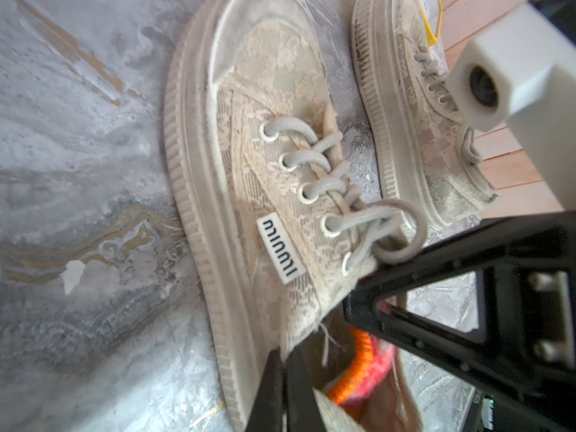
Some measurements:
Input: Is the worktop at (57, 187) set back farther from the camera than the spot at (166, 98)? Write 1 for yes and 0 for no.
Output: 0
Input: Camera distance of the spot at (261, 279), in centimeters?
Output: approx. 10.7 cm
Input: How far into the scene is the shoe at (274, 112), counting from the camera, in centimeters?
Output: approx. 12.9 cm
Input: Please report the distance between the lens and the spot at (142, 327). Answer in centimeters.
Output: approx. 11.1 cm
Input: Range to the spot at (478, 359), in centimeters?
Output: approx. 9.0 cm
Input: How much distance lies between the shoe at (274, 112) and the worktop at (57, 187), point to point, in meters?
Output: approx. 0.101 m
